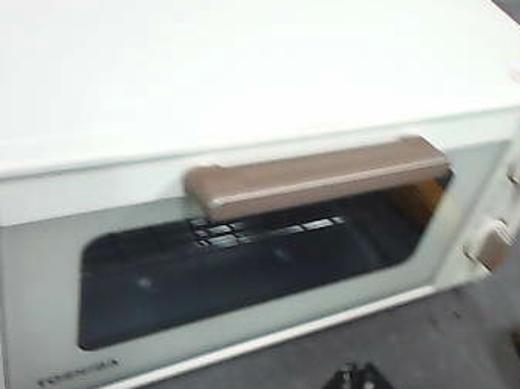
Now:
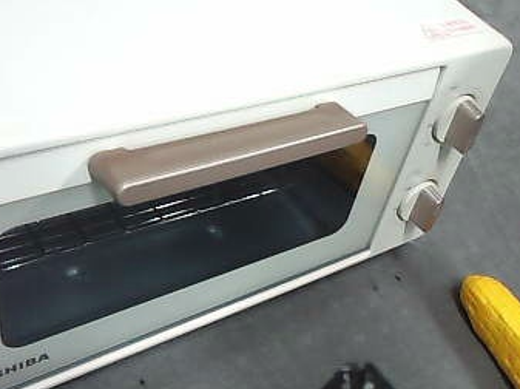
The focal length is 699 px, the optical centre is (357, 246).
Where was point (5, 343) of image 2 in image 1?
[80, 345]
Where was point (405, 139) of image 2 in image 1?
[480, 178]
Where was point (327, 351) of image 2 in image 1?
hidden
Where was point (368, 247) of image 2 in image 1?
[431, 282]
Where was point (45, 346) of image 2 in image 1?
[116, 352]
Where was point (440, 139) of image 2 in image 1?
[516, 180]
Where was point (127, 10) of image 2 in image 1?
[226, 34]
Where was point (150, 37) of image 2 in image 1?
[246, 61]
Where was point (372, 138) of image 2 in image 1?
[449, 173]
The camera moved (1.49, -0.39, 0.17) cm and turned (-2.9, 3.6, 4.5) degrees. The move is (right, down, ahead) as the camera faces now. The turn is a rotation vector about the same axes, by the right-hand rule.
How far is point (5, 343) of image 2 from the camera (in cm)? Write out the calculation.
Same point in image 1: (80, 345)
Lens distortion: small
With the camera's turn undone = (80, 345) rotated by (2.9, -3.6, -4.5) degrees = (37, 335)
Shift in x = 37 - 5 = 32 px
Pixels from centre = 37 - 357 = -320 px
Depth = (focal length * move right - pixels from centre * move ahead) / shift = (699 * 1.49 - (-320) * 0.17) / 32 = (1041.51 - (-54.4)) / 32 = 1095.91 / 32 = 34.2 cm
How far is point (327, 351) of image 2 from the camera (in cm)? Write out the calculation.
Same point in image 1: hidden, so can't triangulate
Depth ≈ 49.1 cm
